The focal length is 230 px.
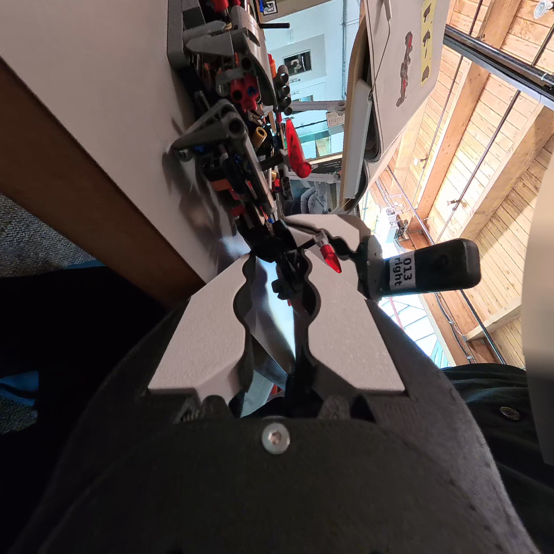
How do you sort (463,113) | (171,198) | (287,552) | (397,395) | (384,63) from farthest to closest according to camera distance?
(463,113), (384,63), (171,198), (397,395), (287,552)

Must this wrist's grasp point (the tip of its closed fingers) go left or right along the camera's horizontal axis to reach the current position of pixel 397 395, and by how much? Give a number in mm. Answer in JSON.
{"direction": "right", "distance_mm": 32}

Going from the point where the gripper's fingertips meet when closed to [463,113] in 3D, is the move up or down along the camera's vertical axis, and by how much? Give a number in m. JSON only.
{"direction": "up", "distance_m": 2.314}

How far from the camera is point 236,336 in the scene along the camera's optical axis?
7.8cm

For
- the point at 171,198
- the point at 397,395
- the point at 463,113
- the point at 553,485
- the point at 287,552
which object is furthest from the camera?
the point at 463,113

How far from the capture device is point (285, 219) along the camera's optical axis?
16.4 centimetres

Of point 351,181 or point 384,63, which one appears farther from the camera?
point 351,181

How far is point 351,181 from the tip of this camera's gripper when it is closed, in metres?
0.386

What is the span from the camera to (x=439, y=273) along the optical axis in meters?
0.215

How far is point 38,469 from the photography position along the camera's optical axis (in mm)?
207

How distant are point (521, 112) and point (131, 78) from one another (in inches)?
164.45

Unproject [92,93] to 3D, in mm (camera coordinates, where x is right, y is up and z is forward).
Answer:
(-50, 50, 63)

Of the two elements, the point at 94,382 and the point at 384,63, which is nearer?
the point at 94,382

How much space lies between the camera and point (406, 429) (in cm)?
5.4

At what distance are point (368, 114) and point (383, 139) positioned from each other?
58 millimetres

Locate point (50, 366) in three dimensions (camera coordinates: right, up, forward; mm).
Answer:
(-271, -108, 278)

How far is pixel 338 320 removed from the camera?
0.276 feet

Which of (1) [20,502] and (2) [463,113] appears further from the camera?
(2) [463,113]

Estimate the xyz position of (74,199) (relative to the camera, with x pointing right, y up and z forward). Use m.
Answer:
(-0.059, 0.023, 0.068)

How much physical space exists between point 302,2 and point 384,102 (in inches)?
246.17

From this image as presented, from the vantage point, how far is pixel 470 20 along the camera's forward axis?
3060mm

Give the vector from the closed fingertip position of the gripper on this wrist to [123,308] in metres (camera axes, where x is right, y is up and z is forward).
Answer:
(-0.216, -0.059, 0.176)

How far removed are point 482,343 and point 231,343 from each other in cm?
519.3

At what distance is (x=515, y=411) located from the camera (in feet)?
0.600

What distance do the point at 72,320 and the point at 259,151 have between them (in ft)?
1.077

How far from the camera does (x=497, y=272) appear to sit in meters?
3.352

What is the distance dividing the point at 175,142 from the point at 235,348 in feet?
0.297
